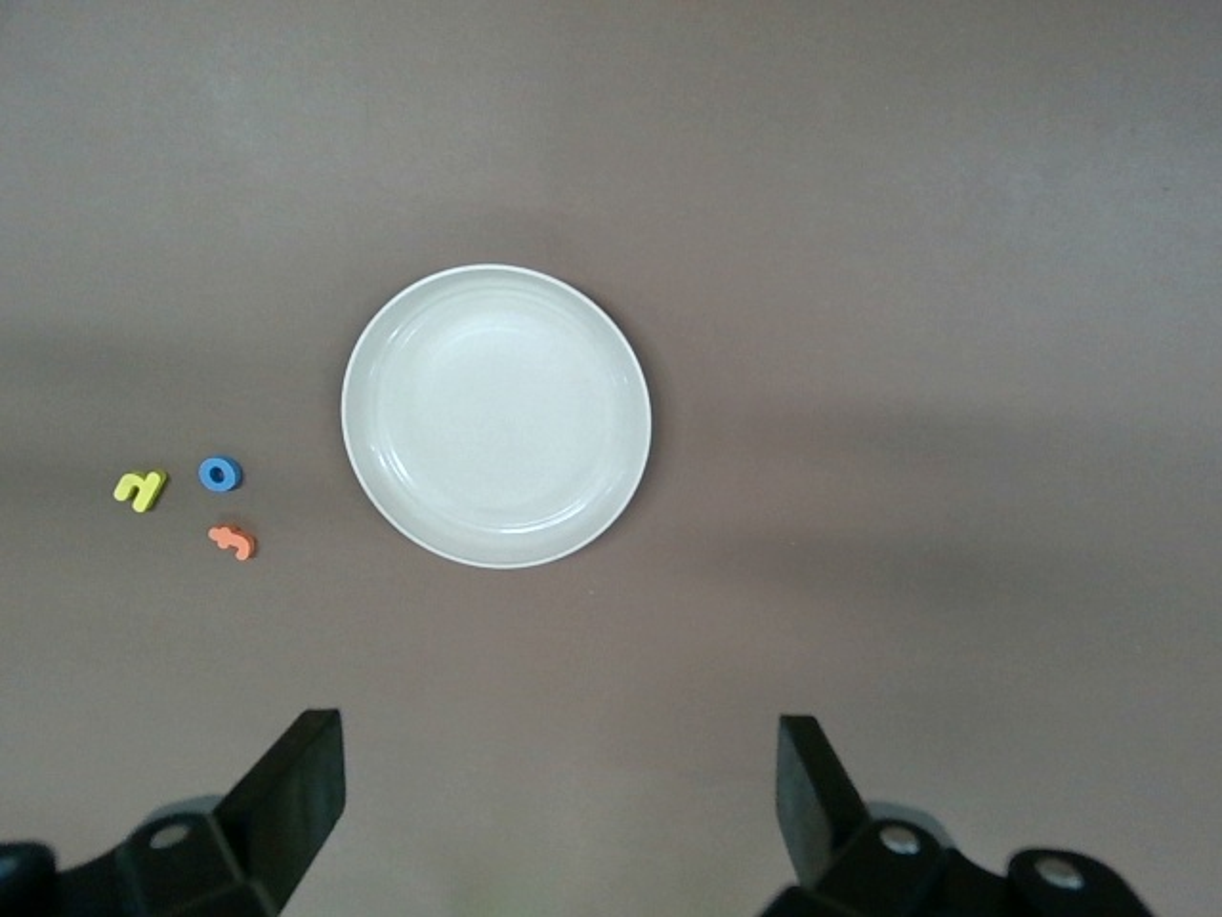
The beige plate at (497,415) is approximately 20 centimetres in width.
